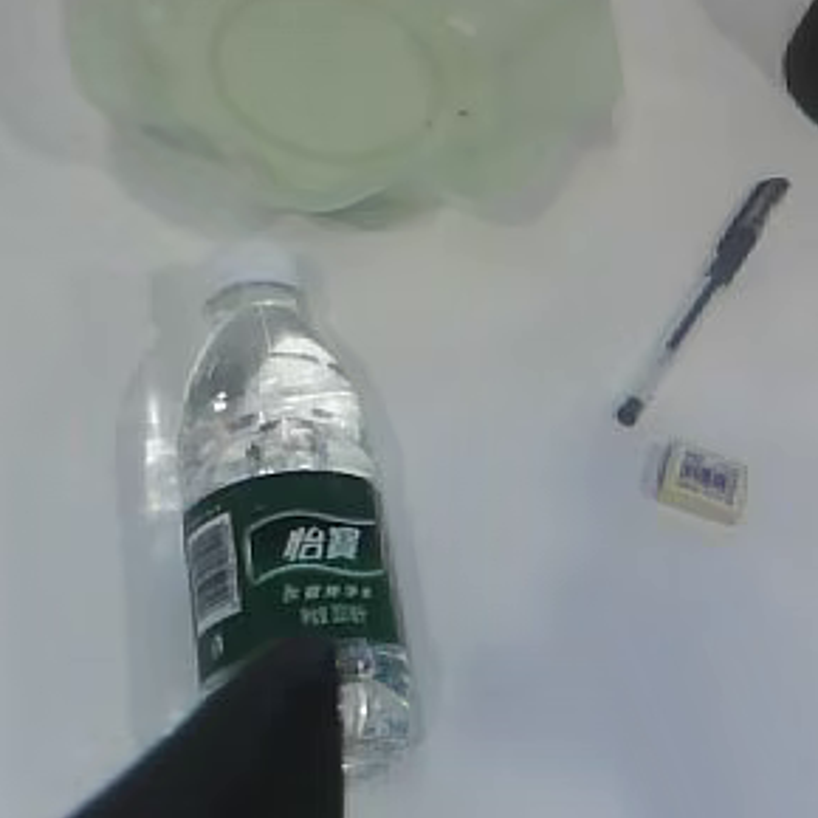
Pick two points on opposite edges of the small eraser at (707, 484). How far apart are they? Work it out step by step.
True size ≈ 3.3 cm
Edges: (660, 468), (743, 496)
Size in the image = √((743 - 660)² + (496 - 468)²) = 88 px
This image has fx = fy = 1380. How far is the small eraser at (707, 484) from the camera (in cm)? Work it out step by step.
Depth = focal length · true size / size in the image = 1380 · 3.3 / 88 = 51.8 cm
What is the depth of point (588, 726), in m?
0.46
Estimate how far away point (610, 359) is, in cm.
54.0
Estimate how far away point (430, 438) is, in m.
0.50
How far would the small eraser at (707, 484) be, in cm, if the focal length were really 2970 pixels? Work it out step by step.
Depth = focal length · true size / size in the image = 2970 · 3.3 / 88 = 111.4 cm
